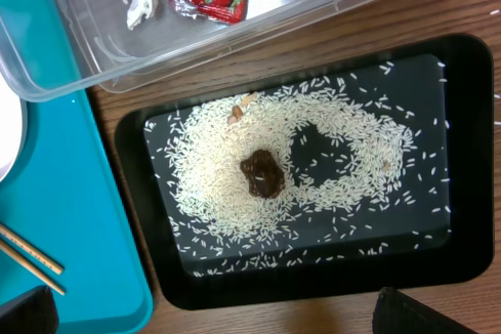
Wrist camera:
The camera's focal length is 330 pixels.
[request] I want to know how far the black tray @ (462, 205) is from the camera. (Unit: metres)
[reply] 0.271 meters
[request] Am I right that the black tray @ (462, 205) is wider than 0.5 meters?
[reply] no
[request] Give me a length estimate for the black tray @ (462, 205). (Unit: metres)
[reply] 0.287 meters
